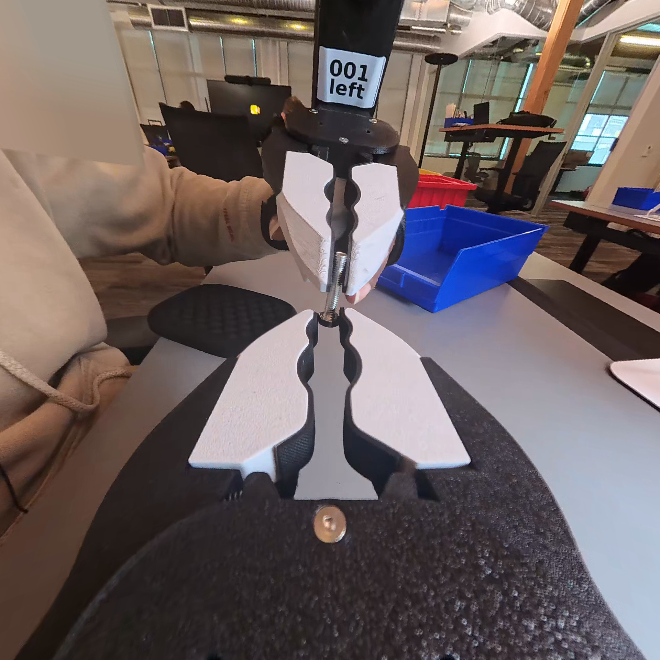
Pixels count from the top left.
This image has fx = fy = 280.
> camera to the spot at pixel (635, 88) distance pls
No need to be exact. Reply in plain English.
Its depth is about 406 centimeters.
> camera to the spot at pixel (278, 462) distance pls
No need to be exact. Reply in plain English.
Its depth is about 7 centimeters.
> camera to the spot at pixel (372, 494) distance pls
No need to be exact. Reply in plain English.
Its depth is about 20 centimeters.
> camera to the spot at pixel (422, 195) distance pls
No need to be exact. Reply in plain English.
Its depth is about 78 centimeters.
